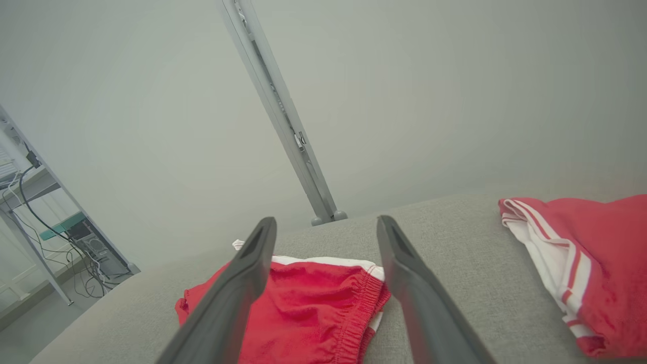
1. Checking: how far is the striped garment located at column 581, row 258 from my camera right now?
approx. 18 cm
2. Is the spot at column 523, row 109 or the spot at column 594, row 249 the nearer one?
the spot at column 594, row 249
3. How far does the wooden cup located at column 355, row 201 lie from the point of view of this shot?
No wooden cup in view, so I can't say.
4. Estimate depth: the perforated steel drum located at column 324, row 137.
The camera can't see the perforated steel drum from here.
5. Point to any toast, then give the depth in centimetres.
I can't tell, because I don't see any toast.
